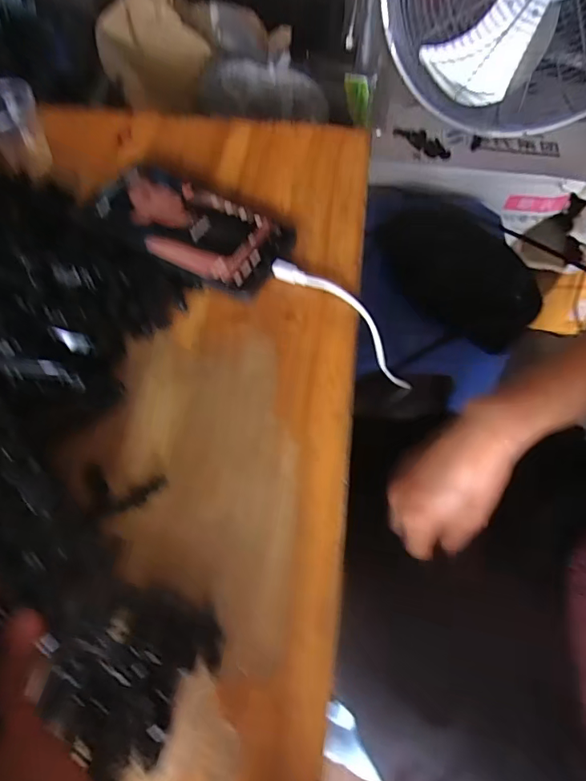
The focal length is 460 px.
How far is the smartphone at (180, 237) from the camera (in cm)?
36.3
